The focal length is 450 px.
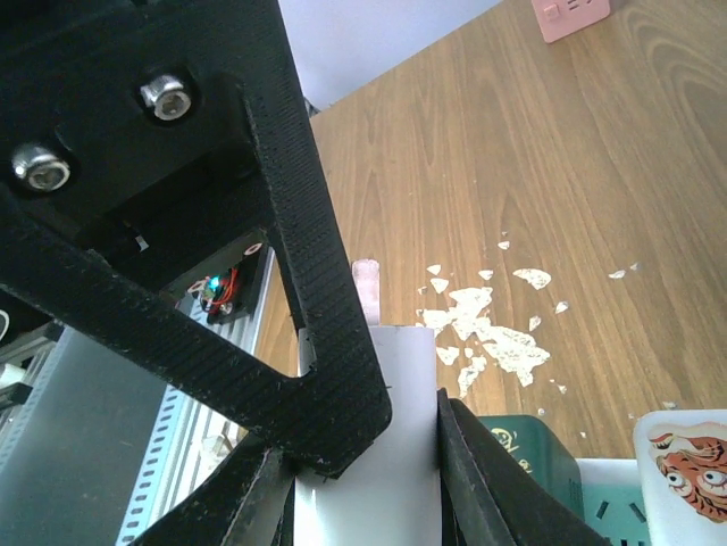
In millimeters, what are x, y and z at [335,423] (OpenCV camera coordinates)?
(-4, 21, 62)

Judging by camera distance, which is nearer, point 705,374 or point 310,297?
point 310,297

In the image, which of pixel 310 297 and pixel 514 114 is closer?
pixel 310 297

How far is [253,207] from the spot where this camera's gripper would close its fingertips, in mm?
72

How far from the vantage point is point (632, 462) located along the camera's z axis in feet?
0.64

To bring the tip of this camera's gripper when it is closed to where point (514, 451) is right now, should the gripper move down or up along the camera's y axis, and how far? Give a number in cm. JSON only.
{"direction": "down", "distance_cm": 3.3}

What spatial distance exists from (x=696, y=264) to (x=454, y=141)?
0.817 feet

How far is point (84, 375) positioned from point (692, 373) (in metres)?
0.70

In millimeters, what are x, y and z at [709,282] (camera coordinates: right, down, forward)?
(189, 4, 242)

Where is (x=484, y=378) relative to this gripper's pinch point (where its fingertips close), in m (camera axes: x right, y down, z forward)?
(0.076, 0.034, 0.190)

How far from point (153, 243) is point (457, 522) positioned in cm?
10.5

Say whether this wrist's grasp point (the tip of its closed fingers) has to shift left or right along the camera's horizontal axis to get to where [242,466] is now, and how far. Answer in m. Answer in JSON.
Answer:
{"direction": "left", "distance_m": 0.018}

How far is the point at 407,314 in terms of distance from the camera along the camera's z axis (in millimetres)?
353

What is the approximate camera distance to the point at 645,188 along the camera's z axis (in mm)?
295

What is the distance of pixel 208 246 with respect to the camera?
4.97 inches

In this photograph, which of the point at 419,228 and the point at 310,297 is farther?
the point at 419,228

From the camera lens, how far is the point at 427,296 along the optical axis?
350mm

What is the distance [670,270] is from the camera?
0.26 metres

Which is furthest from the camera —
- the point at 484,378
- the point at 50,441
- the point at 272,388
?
the point at 50,441

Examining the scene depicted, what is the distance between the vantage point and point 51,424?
1.967 feet

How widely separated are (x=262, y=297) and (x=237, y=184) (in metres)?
0.36

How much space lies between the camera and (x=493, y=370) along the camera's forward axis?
0.28m

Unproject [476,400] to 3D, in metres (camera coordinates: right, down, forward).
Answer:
(0.070, 0.080, 0.281)

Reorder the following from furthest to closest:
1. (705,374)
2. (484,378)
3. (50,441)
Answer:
(50,441), (484,378), (705,374)

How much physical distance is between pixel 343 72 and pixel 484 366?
55.3 cm

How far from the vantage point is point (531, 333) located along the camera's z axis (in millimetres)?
284

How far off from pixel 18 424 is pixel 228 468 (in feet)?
2.66
